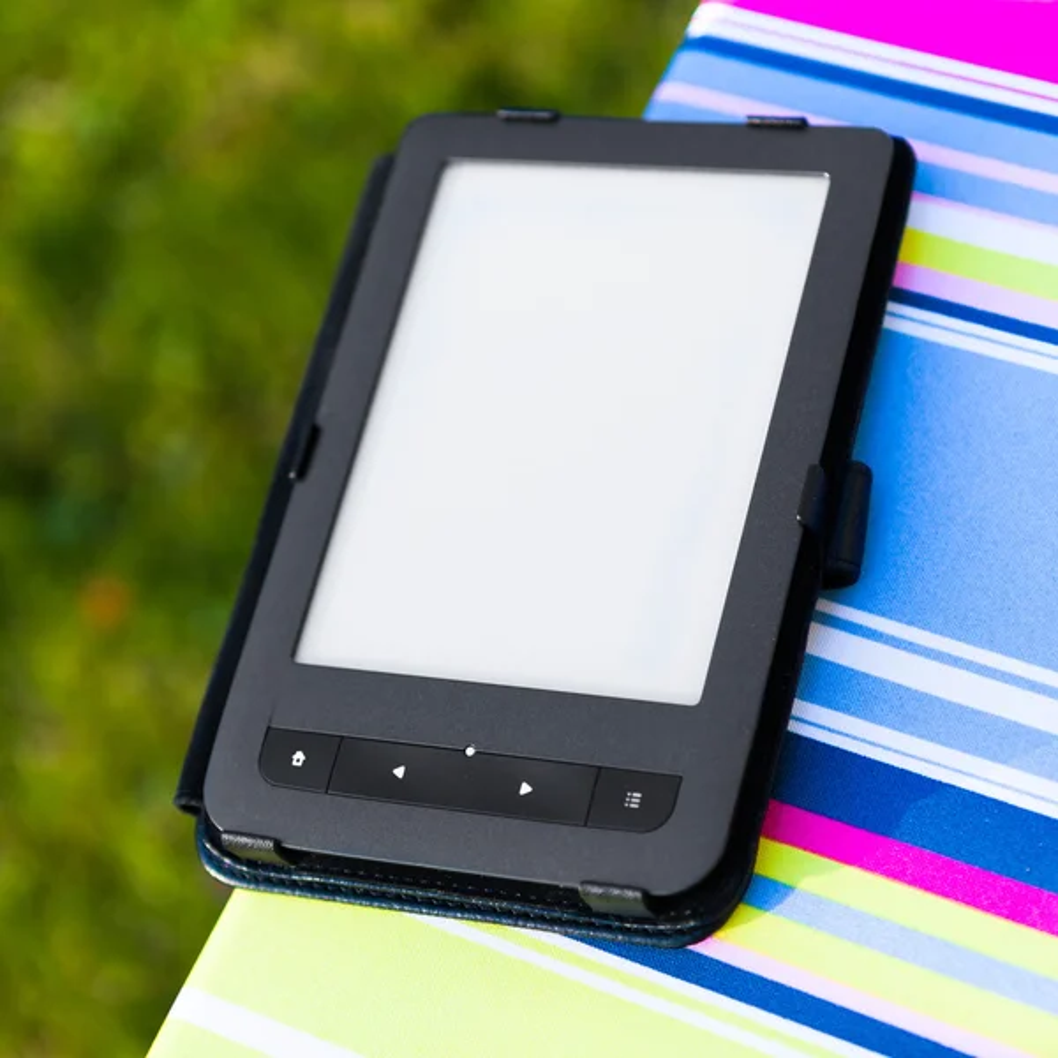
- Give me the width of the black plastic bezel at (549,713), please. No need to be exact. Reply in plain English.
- Close to 5 inches.
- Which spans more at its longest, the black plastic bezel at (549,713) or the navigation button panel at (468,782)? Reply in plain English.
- Going with the black plastic bezel.
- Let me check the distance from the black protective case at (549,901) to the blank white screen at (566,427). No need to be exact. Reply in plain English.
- Best guess: 4 inches.
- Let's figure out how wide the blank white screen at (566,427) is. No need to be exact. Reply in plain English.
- Around 4 inches across.
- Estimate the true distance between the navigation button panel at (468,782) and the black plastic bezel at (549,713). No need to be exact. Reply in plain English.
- ~1 inch
